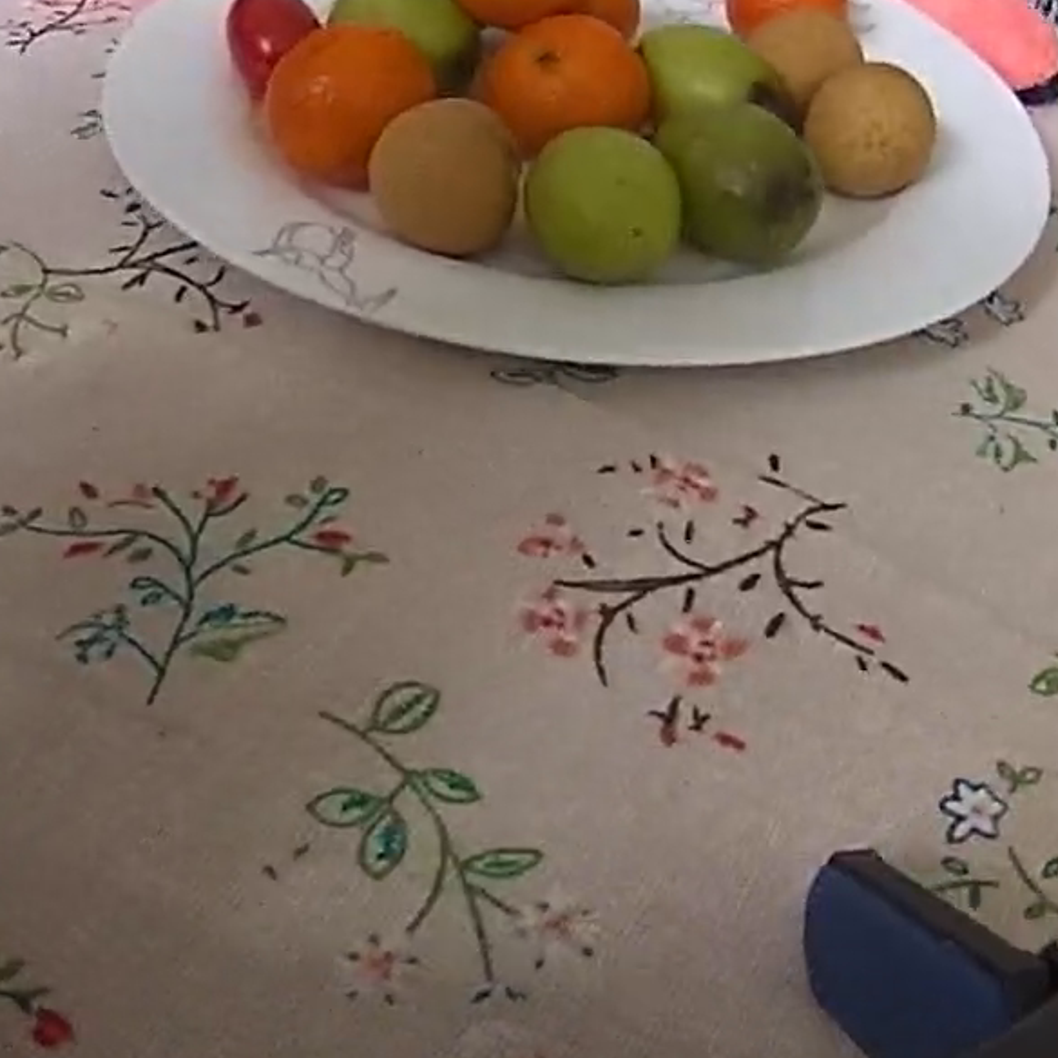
The true width of the green fruit at pixel (x=605, y=198) is 1.1 inches.
Of the two, the red cherry tomato and the white plate, the one nearest the camera is the white plate.
From where the picture was taken, the green fruit at pixel (x=605, y=198) is about 8.8 inches away.
